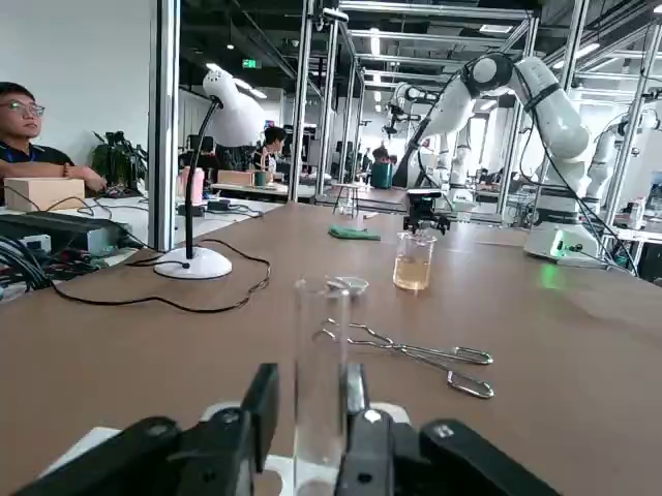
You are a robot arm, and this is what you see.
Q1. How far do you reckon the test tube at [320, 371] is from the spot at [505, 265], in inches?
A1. 41 inches

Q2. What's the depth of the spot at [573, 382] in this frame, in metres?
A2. 0.46 metres

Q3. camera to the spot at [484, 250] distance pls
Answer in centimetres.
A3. 125 centimetres

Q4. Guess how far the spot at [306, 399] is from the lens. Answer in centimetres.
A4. 13 centimetres

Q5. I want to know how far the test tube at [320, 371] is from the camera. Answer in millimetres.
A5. 133 millimetres

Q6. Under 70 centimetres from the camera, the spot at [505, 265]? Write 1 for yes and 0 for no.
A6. 0

